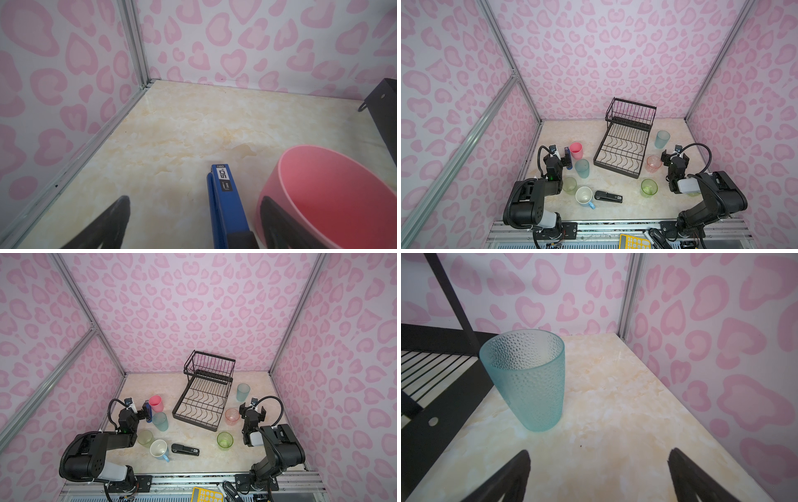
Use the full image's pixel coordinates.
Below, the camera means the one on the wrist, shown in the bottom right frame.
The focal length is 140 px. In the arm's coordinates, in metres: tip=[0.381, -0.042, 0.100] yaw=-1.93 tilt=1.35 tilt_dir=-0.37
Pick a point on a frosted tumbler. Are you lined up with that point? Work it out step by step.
Frosted tumbler: pixel (525, 382)
Going straight down, the gripper lands at: (590, 497)
Gap right in the image ≈ -0.065 m
Gap up in the image ≈ 0.054 m
Image right, in the arm's axes = (cos(yaw), sin(yaw)) = (cos(-1.93), sin(-1.93)) = (-0.352, -0.936)
Image up, in the arm's axes = (-sin(yaw), cos(yaw)) = (0.936, -0.352)
Move = gap right × image right + gap up × image up = -0.065 × (-0.352, -0.936) + 0.054 × (0.936, -0.352) = (0.073, 0.042) m
New position = tip + move = (0.381, -0.042) + (0.073, 0.042) = (0.454, 0.000) m
Length of the move = √(0.073² + 0.042²) = 0.084 m
Lined up (within 0.02 m)? 0.084 ≥ 0.02, so no
